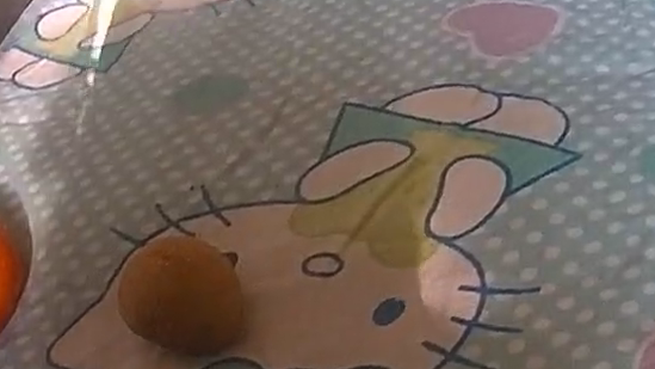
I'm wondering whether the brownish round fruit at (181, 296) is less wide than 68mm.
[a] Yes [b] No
[a]
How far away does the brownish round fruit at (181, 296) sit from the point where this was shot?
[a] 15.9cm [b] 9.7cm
[a]
